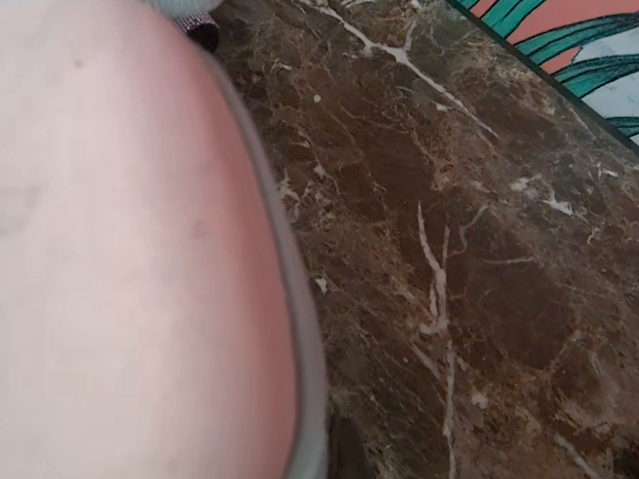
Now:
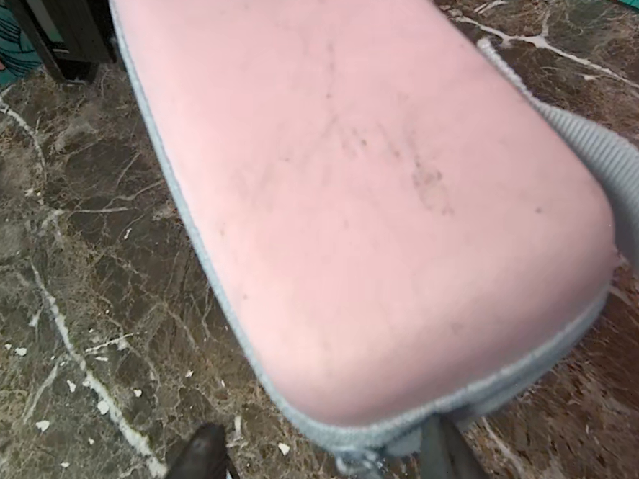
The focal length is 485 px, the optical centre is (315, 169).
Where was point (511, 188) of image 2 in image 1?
moved
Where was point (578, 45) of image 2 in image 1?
[437, 68]
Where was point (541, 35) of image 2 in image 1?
[403, 48]
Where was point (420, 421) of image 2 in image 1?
moved
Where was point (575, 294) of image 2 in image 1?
moved
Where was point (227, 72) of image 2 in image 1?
moved
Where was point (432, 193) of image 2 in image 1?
moved
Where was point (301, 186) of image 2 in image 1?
moved
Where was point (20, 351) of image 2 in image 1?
out of view
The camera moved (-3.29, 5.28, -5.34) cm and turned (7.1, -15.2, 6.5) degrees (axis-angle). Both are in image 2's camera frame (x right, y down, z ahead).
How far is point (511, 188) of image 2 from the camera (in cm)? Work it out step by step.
Same point in image 1: it moved, so can't triangulate
Depth ~ 9.8 cm
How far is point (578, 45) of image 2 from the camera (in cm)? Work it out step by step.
Same point in image 1: (437, 68)
Lens distortion: small, but non-square pixels can throw off triangulation
Depth ~ 41.5 cm
